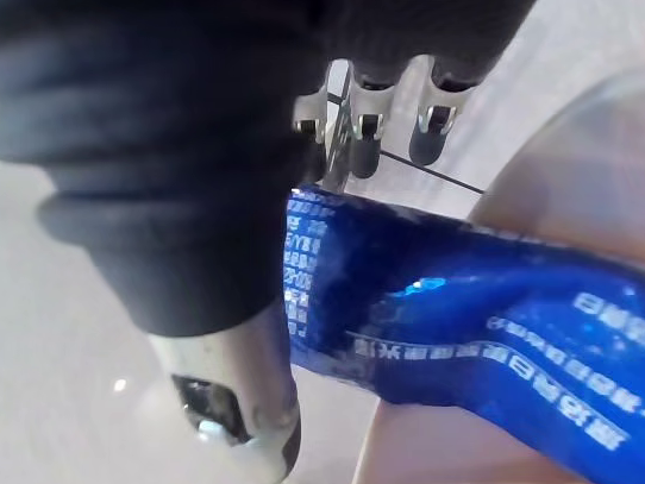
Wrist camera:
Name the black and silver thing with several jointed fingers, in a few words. A robot hand
The point at [270, 378] — depth, in inches? No need to be exact. 3 in
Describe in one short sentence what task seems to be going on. A robot hand seems to be gripping or reaching for a blue tube.
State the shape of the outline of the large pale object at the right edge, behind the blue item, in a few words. Rounded, with a curved edge
